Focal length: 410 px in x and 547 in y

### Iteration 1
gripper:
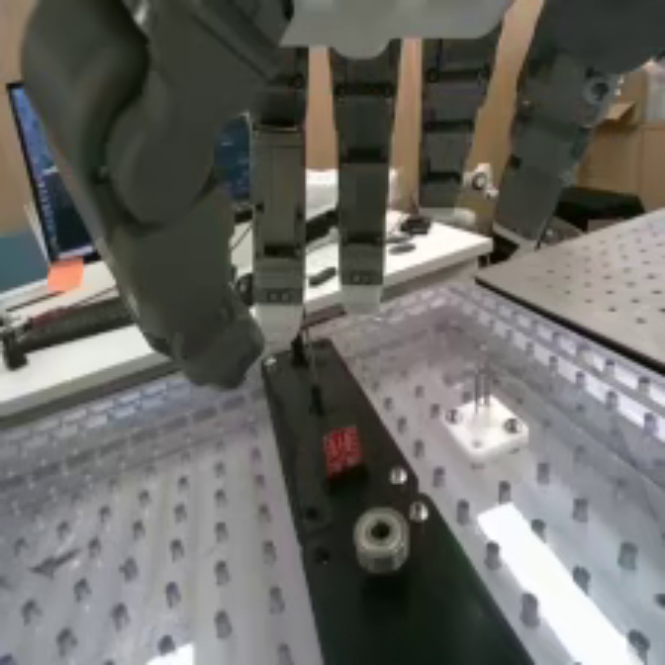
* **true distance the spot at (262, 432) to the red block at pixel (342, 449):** 91 millimeters
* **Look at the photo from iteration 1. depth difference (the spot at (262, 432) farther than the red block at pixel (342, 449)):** 70 millimeters

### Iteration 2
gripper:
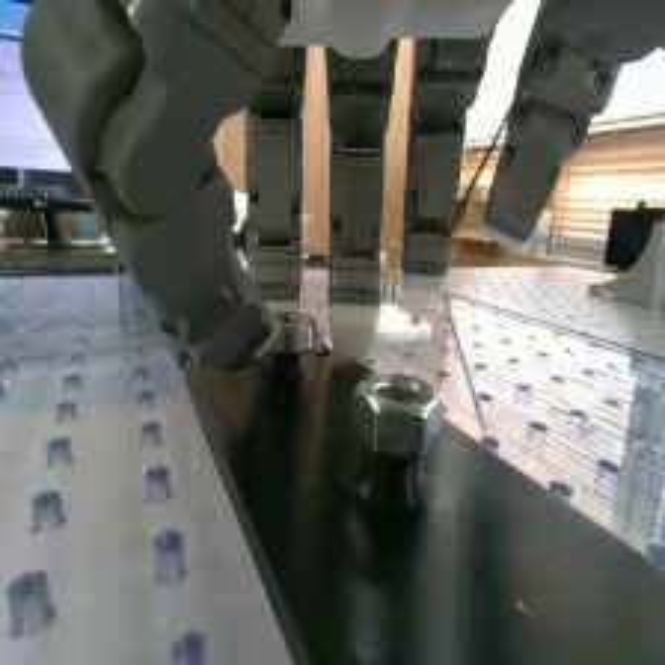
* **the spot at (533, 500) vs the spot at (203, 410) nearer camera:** the spot at (533, 500)
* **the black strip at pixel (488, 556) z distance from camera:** 80 millimeters
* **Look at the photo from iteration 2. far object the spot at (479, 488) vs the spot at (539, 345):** the spot at (539, 345)

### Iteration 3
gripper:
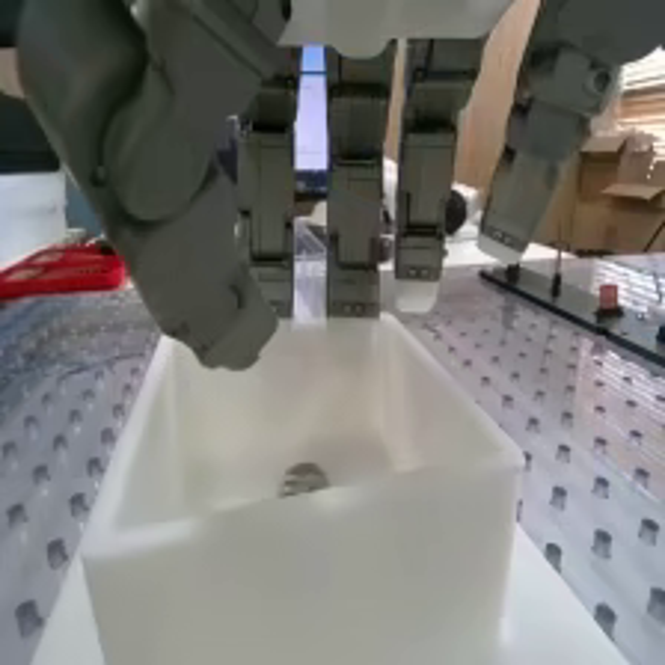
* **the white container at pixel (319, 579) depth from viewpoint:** 102 millimeters
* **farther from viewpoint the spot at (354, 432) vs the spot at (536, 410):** the spot at (536, 410)
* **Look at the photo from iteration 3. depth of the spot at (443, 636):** 114 millimeters
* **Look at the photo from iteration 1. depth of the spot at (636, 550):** 172 millimeters
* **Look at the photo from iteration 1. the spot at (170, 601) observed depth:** 197 millimeters
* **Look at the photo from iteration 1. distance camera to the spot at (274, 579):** 195 millimeters
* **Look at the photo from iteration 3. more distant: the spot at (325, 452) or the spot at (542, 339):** the spot at (542, 339)
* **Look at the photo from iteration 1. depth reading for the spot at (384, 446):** 247 millimeters
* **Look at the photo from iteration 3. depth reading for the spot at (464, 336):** 360 millimeters
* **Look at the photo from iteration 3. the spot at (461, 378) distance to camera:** 293 millimeters
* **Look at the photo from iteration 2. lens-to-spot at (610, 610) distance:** 70 millimeters
